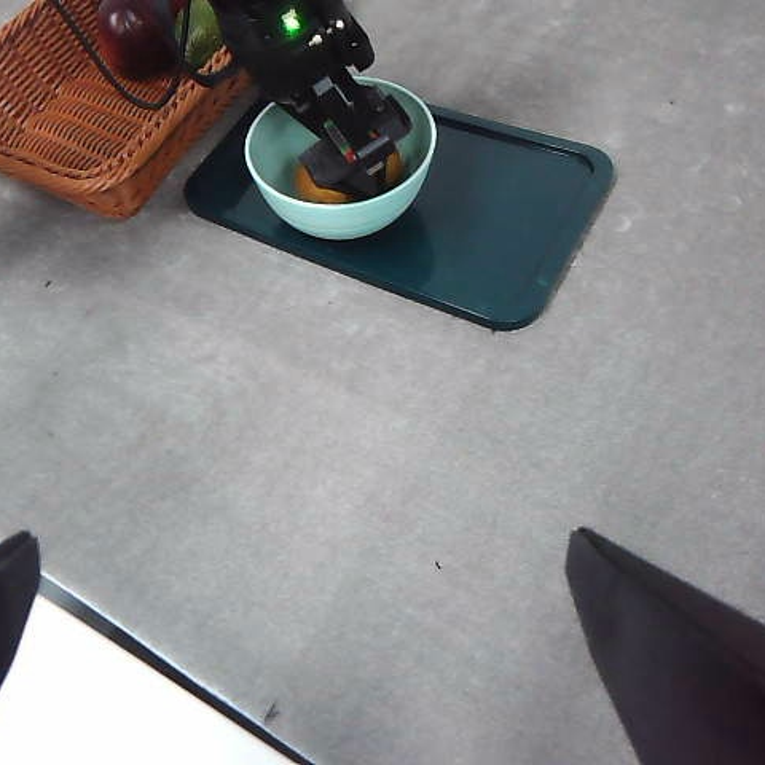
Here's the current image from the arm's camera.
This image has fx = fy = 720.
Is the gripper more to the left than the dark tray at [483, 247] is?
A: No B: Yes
B
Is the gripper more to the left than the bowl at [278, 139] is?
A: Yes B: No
B
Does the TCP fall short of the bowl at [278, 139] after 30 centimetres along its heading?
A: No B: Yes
B
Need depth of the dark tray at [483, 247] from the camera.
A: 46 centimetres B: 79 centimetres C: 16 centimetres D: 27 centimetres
A
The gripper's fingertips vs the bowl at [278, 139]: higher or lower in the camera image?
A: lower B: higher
A
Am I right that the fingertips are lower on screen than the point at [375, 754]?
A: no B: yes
A
